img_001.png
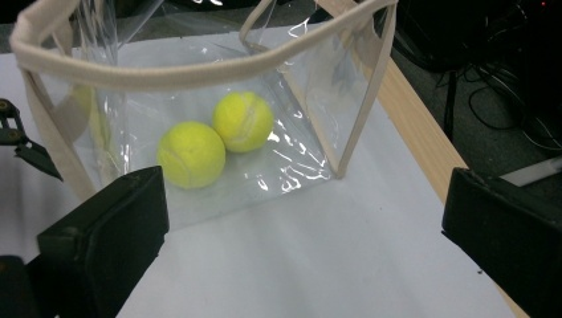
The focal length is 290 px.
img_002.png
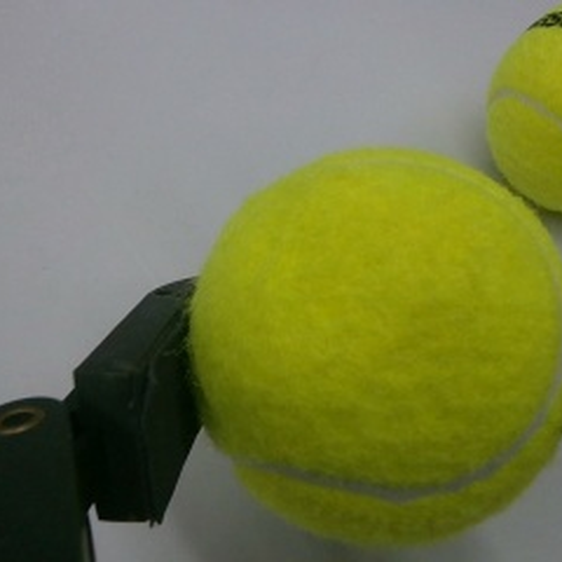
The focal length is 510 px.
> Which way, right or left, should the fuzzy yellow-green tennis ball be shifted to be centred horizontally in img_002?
left
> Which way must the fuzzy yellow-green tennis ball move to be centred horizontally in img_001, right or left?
right
